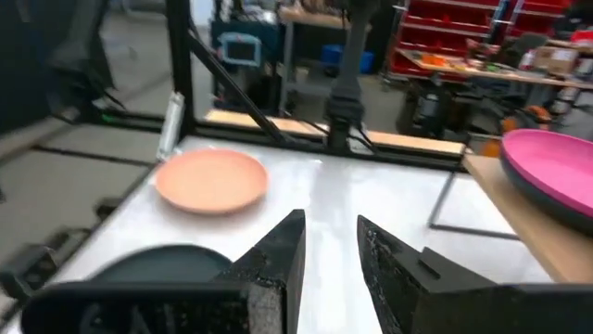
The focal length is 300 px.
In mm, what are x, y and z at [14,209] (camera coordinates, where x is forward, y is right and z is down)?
(1551, -1474, 208)

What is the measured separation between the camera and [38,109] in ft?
7.635

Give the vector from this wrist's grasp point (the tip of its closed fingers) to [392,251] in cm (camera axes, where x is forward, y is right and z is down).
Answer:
(-3.6, 1.3, 0.2)

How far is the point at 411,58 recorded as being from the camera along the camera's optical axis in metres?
2.854

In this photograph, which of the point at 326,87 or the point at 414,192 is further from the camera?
the point at 326,87

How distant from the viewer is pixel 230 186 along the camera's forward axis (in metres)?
0.547

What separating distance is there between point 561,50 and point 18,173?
14.555 feet

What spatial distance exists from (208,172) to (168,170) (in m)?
0.072

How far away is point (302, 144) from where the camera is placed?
2.297ft

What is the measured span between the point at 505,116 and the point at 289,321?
2.808 m

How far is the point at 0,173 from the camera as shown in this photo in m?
1.791

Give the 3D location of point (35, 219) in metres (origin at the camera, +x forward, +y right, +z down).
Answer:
(1.504, -1.324, 0.253)

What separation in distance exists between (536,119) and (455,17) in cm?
242.6

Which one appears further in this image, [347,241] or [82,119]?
[82,119]

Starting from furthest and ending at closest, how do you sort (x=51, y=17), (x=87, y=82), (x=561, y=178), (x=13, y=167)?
(x=51, y=17), (x=13, y=167), (x=87, y=82), (x=561, y=178)

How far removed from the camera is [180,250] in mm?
385

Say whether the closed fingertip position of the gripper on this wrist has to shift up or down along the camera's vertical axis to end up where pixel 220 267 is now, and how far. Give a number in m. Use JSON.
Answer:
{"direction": "down", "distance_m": 0.104}

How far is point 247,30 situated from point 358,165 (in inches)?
84.32

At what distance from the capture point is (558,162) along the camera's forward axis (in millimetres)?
381

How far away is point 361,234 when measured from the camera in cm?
9.8

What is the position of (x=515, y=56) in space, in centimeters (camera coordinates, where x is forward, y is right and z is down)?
(291.3, 213.0, -110.4)

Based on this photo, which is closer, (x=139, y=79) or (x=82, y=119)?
(x=82, y=119)

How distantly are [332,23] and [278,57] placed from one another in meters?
0.530

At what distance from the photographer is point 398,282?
0.230 feet

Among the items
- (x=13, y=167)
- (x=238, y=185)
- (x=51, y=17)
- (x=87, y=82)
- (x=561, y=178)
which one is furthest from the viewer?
(x=51, y=17)

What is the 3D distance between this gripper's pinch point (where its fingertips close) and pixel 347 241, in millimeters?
379

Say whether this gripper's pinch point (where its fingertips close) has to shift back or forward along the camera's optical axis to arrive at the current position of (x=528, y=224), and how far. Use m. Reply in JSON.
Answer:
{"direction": "forward", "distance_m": 0.204}
